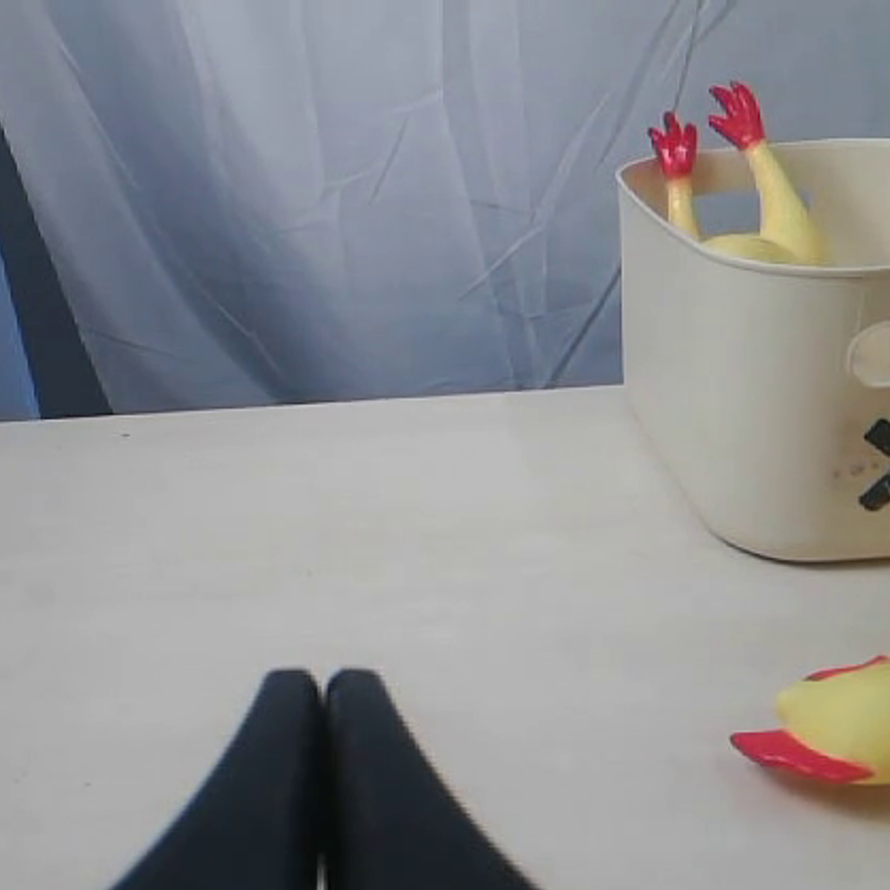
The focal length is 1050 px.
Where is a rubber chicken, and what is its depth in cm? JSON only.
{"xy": [886, 718], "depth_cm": 35.8}
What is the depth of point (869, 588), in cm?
48.1
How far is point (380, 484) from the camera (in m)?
0.614
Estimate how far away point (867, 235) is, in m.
0.644
